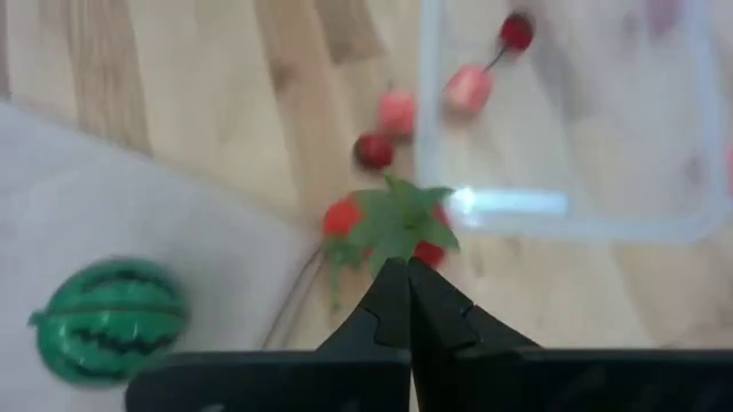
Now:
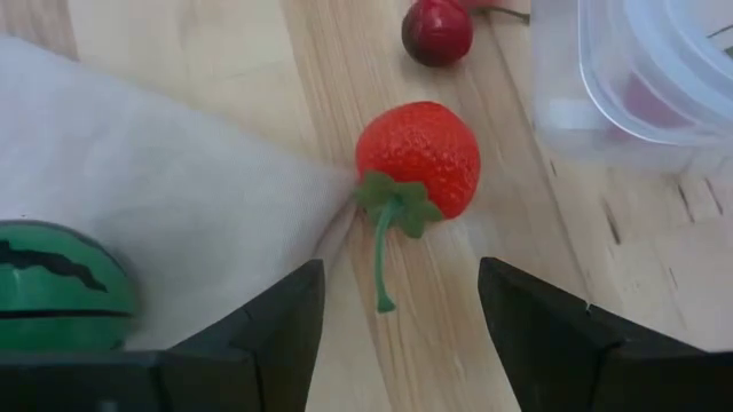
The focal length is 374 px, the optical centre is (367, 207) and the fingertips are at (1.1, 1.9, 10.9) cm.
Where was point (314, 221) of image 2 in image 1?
[296, 263]
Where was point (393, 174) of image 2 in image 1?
[341, 234]
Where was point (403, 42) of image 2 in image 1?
[354, 155]
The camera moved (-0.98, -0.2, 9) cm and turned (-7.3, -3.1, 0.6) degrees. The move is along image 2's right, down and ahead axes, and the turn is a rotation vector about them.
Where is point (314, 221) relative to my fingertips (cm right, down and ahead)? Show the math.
Match in image 1: (296, 263)
Lens distortion: small, but the shift is too small to rely on once the turn is undone
Depth by eye ≈ 12.6 cm
Right of the camera = (x - centre x) · depth / focal length = (314 - 367) · 12.6 / 374 = -1.8 cm
Down from the camera = (y - centre y) · depth / focal length = (221 - 207) · 12.6 / 374 = 0.5 cm
Offset = (right, down, depth) - fingertips = (-1.8, 0.5, 12.6) - (1.1, 1.9, 10.9) = (-2.9, -1.4, 1.7) cm
Between the fingers? no
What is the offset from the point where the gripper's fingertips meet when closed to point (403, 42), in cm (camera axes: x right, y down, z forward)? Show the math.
Match in image 1: (354, 155)
Lens distortion: small
With the camera's turn undone = (354, 155) rotated by (7.3, 3.1, -0.6) degrees = (373, 105)
Parallax in y = 105 - 42 = 63 px
Pixels from centre = 105 - 207 = -102 px
Depth = (focal length · move down - pixels from centre · move ahead) / parallax = (374 · (-0.2) - (-102) · 9) / 63 = (-74.8 - (-918)) / 63 = 843.2 / 63 = 13.4 cm
Right of the camera = (x - centre x) · depth / focal length = (403 - 367) · 13.4 / 374 = 1.3 cm
Down from the camera = (y - centre y) · depth / focal length = (42 - 207) · 13.4 / 374 = -5.9 cm
Offset = (right, down, depth) - fingertips = (1.3, -5.9, 13.4) - (1.1, 1.9, 10.9) = (0.2, -7.8, 2.5) cm
Between the fingers? no
